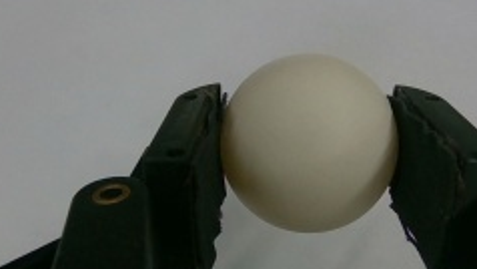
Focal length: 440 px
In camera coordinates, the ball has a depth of 3 in.
